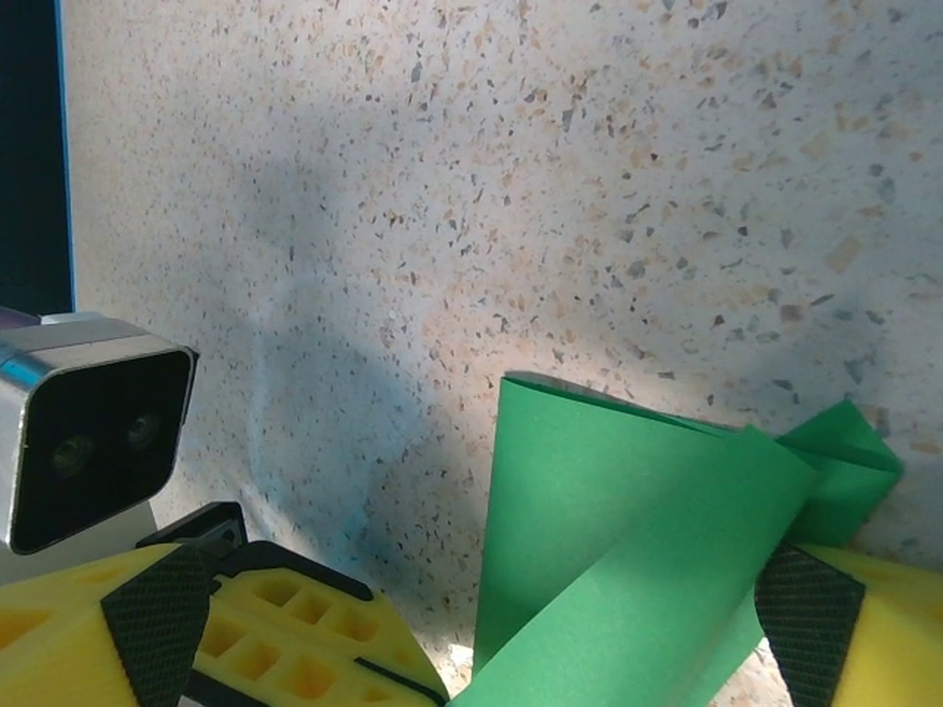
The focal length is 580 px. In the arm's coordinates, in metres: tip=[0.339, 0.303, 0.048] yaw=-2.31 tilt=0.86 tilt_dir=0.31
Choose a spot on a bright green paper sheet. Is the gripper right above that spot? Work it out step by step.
Bright green paper sheet: pixel (650, 558)
Spot straight below the gripper: (605, 518)
Error right in the image ≈ 0.019 m
Error up in the image ≈ 0.003 m
Image right, in the arm's axes = (cos(yaw), sin(yaw)) = (cos(-2.31), sin(-2.31)) = (-0.674, -0.739)
Image up, in the arm's axes = (-sin(yaw), cos(yaw)) = (0.739, -0.674)
Move = error right × image right + error up × image up = 0.019 × (-0.674, -0.739) + 0.003 × (0.739, -0.674) = (-0.011, -0.016) m
Goal = tip + move = (0.339, 0.303) + (-0.011, -0.016) = (0.328, 0.287) m
Length of the move = √((-0.011)² + (-0.016)²) = 0.019 m
Lined up (within 0.02 m)? 0.019 < 0.02, so yes
